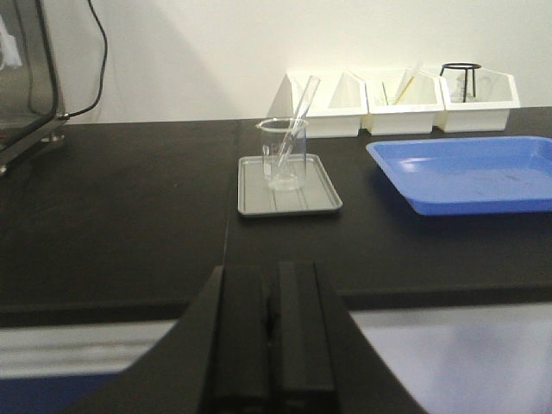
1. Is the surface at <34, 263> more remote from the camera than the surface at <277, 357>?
Yes
